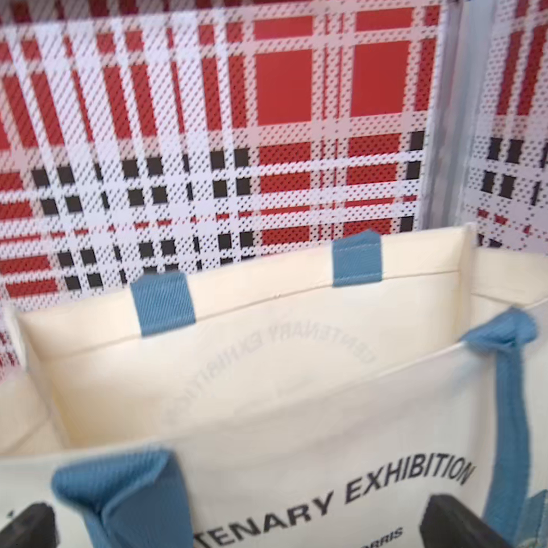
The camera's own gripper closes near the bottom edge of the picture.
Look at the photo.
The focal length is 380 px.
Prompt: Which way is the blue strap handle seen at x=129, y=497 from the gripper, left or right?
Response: Left.

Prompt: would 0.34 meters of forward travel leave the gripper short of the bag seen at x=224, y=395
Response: No.

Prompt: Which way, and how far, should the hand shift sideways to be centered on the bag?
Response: 0.011 meters to the left.

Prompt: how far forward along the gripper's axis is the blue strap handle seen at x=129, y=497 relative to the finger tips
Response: 0.030 meters.

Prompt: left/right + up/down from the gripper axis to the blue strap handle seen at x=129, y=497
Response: 0.038 meters to the left, 0.024 meters down.

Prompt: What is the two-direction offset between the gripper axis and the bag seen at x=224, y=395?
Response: 0.011 meters to the left, 0.099 meters down.

